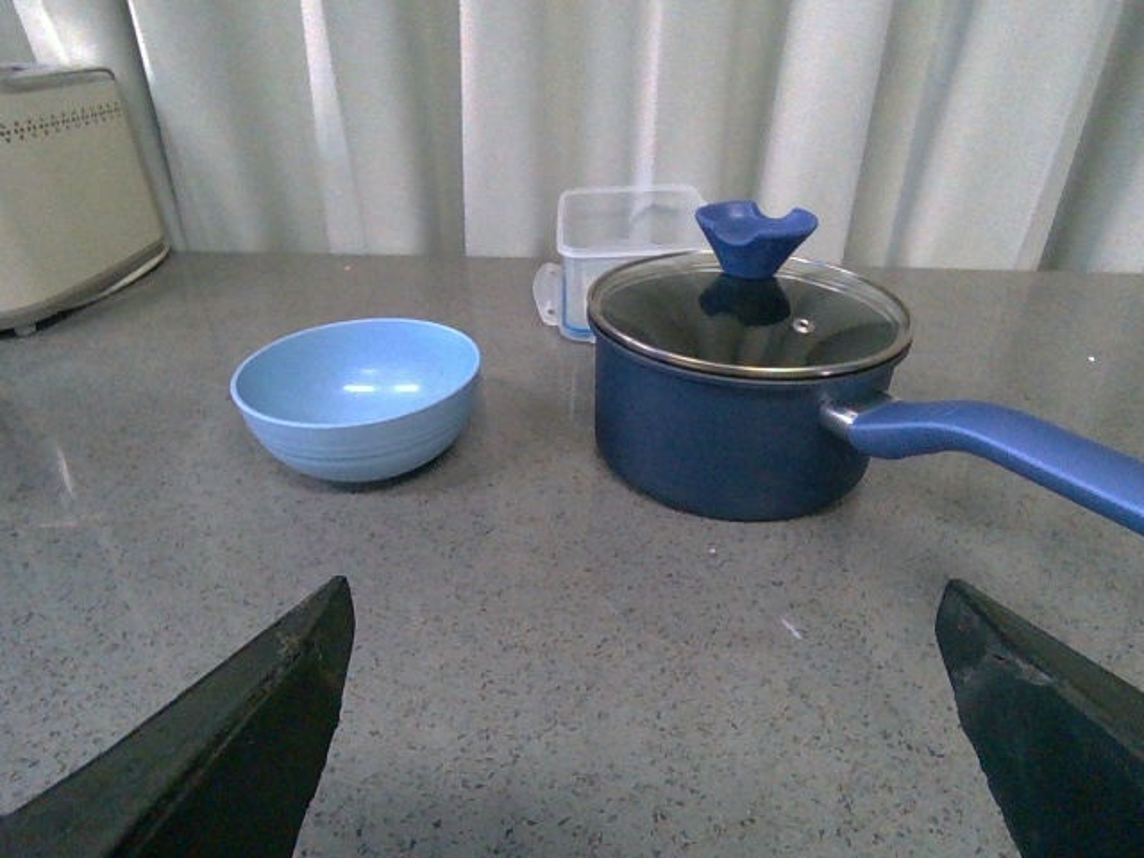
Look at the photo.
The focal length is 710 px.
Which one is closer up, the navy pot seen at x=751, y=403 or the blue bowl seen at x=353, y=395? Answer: The navy pot is nearer.
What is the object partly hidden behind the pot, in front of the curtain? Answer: A clear plastic container
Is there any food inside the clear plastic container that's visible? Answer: No, no food can be seen in the clear plastic container.
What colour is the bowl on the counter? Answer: Light blue
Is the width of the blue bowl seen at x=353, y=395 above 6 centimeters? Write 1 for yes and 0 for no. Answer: 1
